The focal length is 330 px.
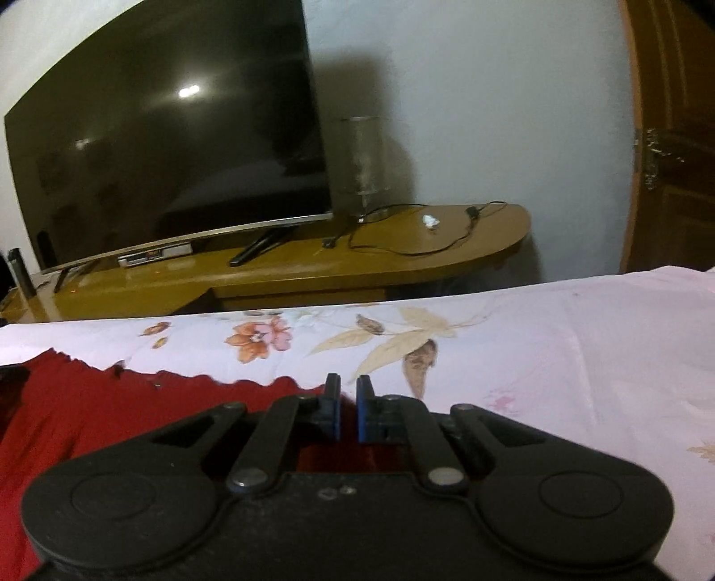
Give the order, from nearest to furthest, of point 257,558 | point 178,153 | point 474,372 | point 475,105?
1. point 257,558
2. point 474,372
3. point 178,153
4. point 475,105

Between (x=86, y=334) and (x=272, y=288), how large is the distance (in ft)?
1.22

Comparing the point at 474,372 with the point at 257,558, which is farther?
the point at 474,372

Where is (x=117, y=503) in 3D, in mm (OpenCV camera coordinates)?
(-43, 35, 41)

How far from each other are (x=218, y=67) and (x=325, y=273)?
55.7 centimetres

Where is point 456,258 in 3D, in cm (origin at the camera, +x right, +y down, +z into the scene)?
(20.3, -10.4, 64.6)

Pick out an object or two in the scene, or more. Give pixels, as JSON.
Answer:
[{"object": "cloth", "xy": [111, 402]}]

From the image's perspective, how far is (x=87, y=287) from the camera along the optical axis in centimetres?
80.4

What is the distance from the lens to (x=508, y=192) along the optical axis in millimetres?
930

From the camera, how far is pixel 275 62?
22.57 inches

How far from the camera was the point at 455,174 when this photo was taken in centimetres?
92.4

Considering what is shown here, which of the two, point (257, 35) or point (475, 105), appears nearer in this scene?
point (257, 35)

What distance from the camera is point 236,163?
69.9cm

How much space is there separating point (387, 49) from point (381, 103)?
0.18 metres

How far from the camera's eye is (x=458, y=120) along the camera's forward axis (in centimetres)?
83.8

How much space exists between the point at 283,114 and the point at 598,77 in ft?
3.32

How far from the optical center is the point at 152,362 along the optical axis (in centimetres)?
28.5

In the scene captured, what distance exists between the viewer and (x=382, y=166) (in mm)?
827
